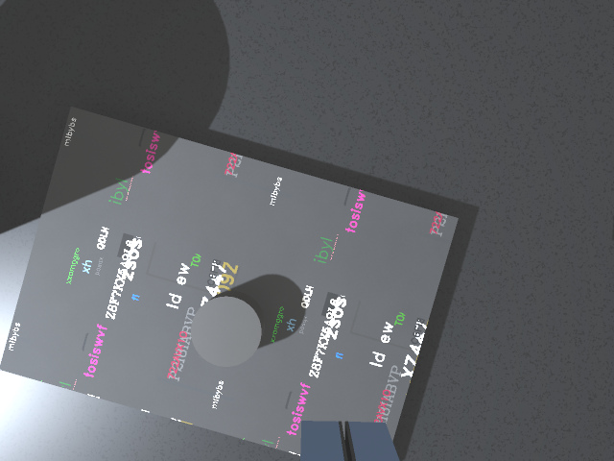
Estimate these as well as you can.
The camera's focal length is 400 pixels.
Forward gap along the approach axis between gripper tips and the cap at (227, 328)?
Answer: Approximately 6.8 cm.
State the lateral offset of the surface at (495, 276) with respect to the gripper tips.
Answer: Right: 8.0 cm.
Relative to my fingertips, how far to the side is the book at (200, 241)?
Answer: Left: 5.8 cm.
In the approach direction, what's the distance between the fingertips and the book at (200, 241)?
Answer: Approximately 8.2 cm.
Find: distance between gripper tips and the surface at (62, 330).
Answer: Approximately 14.5 cm.
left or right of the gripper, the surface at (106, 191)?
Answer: Left.
